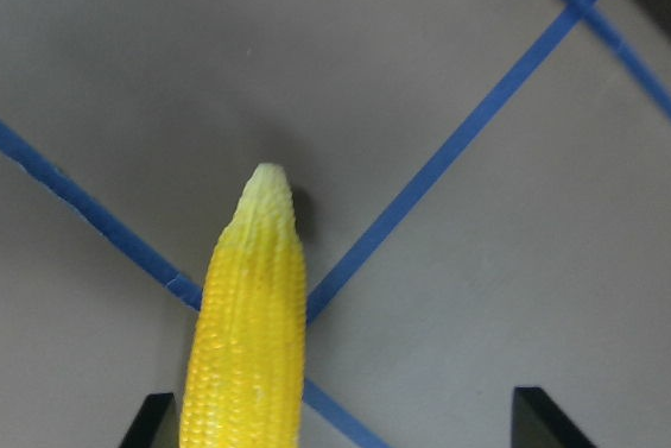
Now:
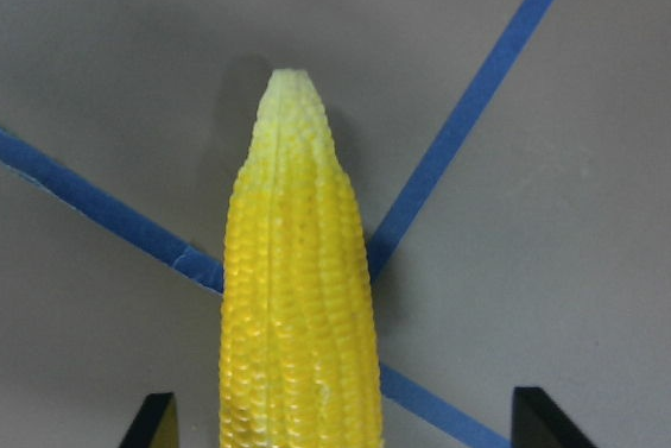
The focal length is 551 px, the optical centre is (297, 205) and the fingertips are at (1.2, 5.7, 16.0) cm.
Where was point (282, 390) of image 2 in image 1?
[229, 388]
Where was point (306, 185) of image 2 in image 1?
[268, 250]
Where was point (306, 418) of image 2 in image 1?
[243, 410]
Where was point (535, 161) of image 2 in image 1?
[449, 248]
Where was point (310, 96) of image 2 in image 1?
[282, 186]
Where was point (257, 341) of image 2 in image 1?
[217, 352]
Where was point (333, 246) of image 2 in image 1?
[280, 294]
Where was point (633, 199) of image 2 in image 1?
[520, 289]
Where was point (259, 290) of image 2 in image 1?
[224, 317]
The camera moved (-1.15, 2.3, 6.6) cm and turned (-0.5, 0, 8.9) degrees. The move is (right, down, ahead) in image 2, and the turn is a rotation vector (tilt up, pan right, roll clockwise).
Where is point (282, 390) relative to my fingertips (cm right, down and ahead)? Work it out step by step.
Same point in image 1: (229, 388)
Lens distortion: small
With the camera's turn undone = (229, 388) rotated by (0.5, 0, -8.9) degrees = (258, 391)
Disparity in x = 258 - 282 = -24 px
Pixels from centre = 258 - 297 = -39 px
Depth = (focal length * move right - pixels from centre * move ahead) / disparity = (551 * (-1.15) - (-39) * 6.6) / (-24) = (-633.65 - (-257.4)) / (-24) = -376.25 / (-24) = 15.7 cm
Right of the camera = (x - centre x) * depth / focal length = (282 - 297) * 15.7 / 551 = -0.4 cm
Down from the camera = (y - centre y) * depth / focal length = (390 - 205) * 15.7 / 551 = 5.3 cm
Offset = (right, down, depth) - fingertips = (-0.4, 5.3, 15.7) - (1.2, 5.7, 16.0) = (-1.6, -0.4, -0.3) cm
Between the fingers? yes
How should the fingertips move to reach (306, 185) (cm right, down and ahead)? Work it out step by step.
Same point in image 1: (268, 250)
Lens distortion: small
With the camera's turn undone = (268, 250) rotated by (0.5, 0, -8.9) degrees = (275, 249)
Disparity in y = 249 - 185 = 64 px
Pixels from centre = 249 - 205 = 44 px
Depth = (focal length * move down - pixels from centre * move ahead) / disparity = (551 * 2.3 - 44 * 6.6) / 64 = (1267.3 - 290.4) / 64 = 976.9 / 64 = 15.3 cm
Right of the camera = (x - centre x) * depth / focal length = (306 - 297) * 15.3 / 551 = 0.2 cm
Down from the camera = (y - centre y) * depth / focal length = (185 - 205) * 15.3 / 551 = -0.6 cm
Offset = (right, down, depth) - fingertips = (0.2, -0.6, 15.3) - (1.2, 5.7, 16.0) = (-1.0, -6.3, -0.7) cm
Between the fingers? no
